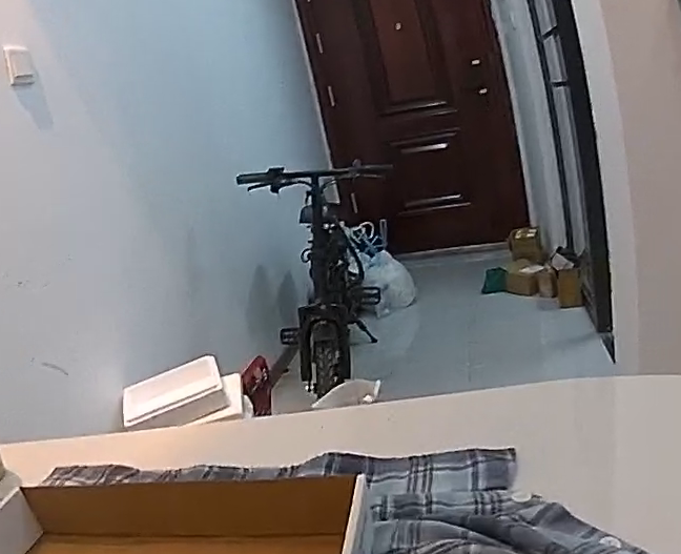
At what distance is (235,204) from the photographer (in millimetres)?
2483

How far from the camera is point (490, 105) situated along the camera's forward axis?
388.3 centimetres

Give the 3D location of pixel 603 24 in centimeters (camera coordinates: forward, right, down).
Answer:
(125.5, 57.4, -56.4)

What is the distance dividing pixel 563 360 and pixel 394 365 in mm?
671

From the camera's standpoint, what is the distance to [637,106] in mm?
1278

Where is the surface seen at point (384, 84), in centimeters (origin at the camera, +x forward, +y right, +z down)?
(397.1, 28.6, -122.2)

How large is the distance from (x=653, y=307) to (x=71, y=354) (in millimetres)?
1323

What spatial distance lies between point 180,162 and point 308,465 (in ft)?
5.787

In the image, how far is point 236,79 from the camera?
267.7 centimetres

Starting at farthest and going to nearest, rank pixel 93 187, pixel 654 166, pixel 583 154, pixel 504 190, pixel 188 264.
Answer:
pixel 504 190, pixel 583 154, pixel 188 264, pixel 93 187, pixel 654 166

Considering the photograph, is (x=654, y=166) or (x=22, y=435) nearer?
(x=22, y=435)

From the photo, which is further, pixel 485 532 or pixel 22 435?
pixel 22 435

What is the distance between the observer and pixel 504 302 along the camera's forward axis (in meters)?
3.052

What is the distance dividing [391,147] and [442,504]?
3837 millimetres

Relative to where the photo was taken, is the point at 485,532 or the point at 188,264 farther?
the point at 188,264

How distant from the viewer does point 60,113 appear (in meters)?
1.422

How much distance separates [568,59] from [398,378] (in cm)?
138.4

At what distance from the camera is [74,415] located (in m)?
1.318

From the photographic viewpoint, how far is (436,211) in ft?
13.461

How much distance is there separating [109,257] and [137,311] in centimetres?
17.5

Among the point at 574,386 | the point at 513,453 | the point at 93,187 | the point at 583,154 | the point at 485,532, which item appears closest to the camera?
the point at 485,532

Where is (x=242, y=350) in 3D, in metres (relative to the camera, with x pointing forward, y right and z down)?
(2.311, -0.355, 0.264)

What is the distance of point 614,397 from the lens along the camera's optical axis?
1.504ft
